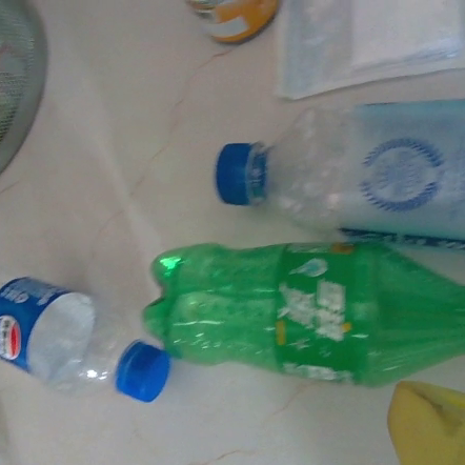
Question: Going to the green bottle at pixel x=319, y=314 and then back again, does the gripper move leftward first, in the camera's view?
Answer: no

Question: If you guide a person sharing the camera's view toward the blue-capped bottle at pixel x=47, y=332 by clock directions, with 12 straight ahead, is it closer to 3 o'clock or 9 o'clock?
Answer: 9 o'clock

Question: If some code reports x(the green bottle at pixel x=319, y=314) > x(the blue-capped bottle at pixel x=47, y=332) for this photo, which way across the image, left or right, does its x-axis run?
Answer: right

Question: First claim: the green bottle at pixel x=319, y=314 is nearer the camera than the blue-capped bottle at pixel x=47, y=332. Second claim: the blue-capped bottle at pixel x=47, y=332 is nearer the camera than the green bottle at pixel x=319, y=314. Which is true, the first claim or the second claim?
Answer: the first claim

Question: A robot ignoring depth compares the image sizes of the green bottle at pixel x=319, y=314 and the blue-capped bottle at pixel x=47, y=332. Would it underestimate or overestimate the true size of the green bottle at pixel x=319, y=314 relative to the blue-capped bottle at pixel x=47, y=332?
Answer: overestimate

